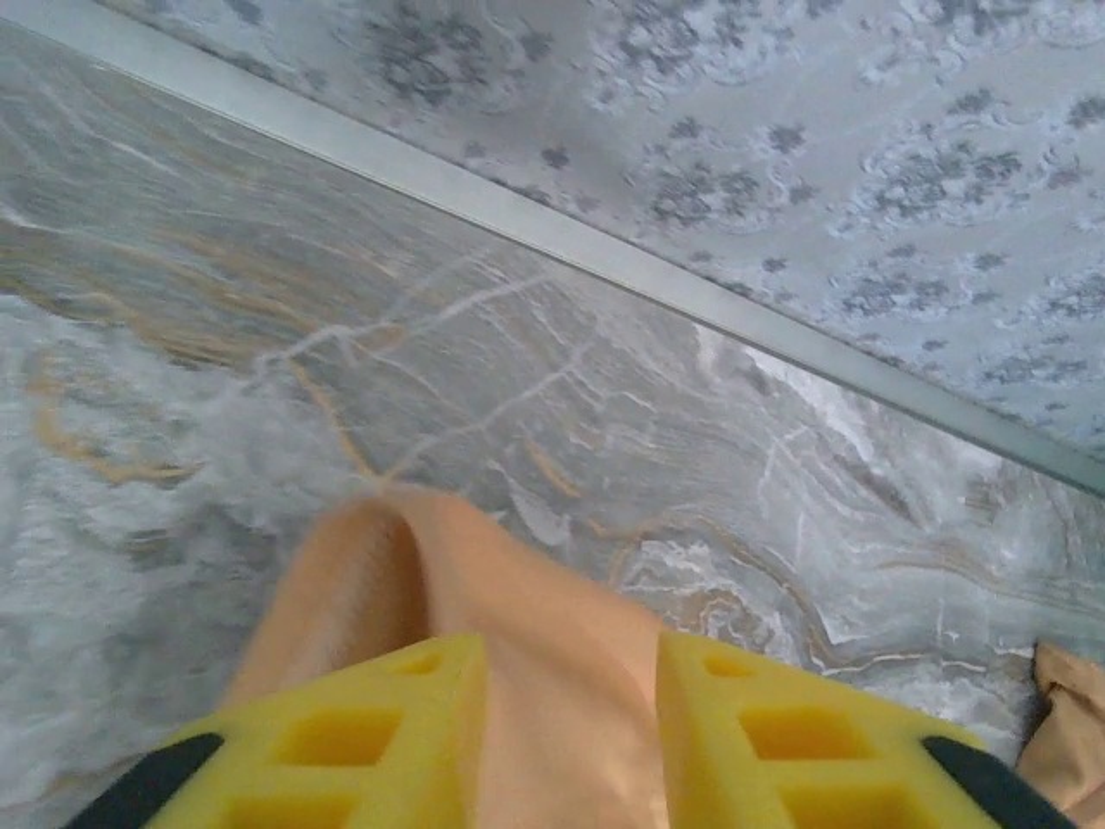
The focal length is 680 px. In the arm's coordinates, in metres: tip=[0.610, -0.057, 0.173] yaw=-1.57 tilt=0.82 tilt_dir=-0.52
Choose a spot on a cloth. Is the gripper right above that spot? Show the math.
Cloth: at (1060, 760)
Where the gripper would land: (358, 620)
Offset right in the image ≈ 0.361 m
Offset up in the image ≈ -0.077 m
Image right, in the arm's axes = (cos(yaw), sin(yaw)) = (cos(-1.57), sin(-1.57)) = (0.001, -1.000)
Image up, in the arm's axes = (-sin(yaw), cos(yaw)) = (1.000, 0.001)
Move = offset right × image right + offset up × image up = 0.361 × (0.001, -1.000) + (-0.077) × (1.000, 0.001) = (-0.077, -0.361) m
Target = tip + move = (0.610, -0.057) + (-0.077, -0.361) = (0.533, -0.418) m
Length of the move = √((-0.077)² + (-0.361)²) = 0.369 m
Lined up (within 0.02 m)? 0.369 ≥ 0.02, so no
